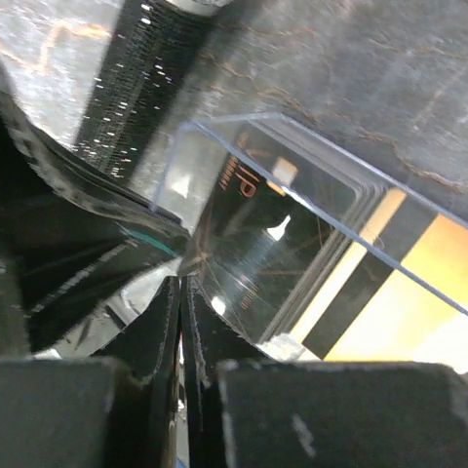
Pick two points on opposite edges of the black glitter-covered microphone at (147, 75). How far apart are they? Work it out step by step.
Actual size ≈ 3.6 cm
Edges: (107, 52), (176, 91)
Size in pixels = √((176 - 107)² + (91 - 52)²) = 79 px
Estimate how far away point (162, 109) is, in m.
0.213
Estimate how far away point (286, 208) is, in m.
0.167
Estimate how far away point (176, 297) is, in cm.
11.8
